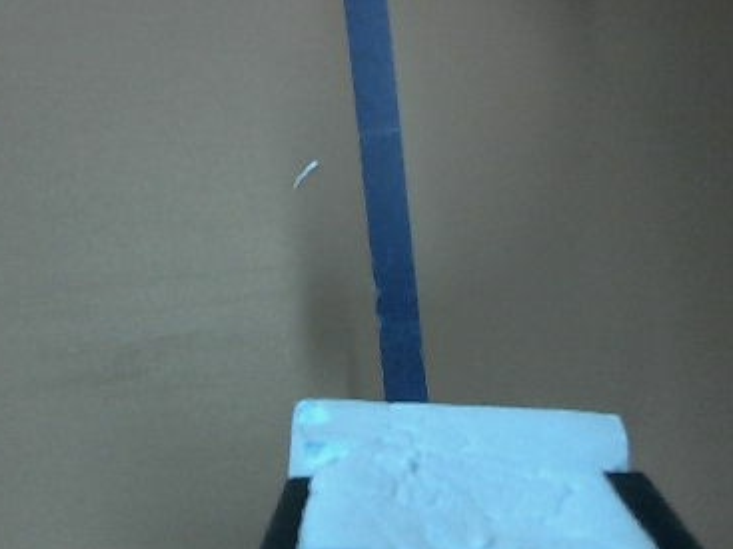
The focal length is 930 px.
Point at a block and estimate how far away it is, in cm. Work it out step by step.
Position in the image: (470, 540)
Edge pixels: (300, 534), (644, 534)
Span in pixels = 644 - 300 = 344 px
Physical span ~ 4.7 cm
Distance from the camera = focal length * physical span / span in pixels = 930 * 4.7 / 344 = 12.7 cm
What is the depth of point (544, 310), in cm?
21.9
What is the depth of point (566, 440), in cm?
15.6
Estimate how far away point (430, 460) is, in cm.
14.8
